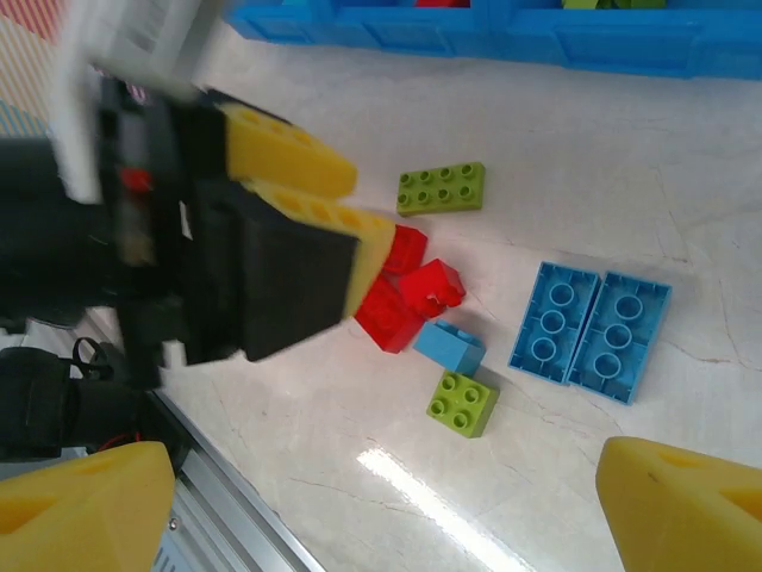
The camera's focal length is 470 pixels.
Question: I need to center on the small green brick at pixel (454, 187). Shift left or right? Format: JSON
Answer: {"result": "right"}

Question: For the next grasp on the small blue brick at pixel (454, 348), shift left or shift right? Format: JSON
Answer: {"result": "right"}

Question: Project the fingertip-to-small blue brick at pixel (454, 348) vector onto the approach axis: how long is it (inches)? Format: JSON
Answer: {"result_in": 6.4}

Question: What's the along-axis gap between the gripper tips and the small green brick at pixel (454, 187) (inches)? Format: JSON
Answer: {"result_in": 10.1}

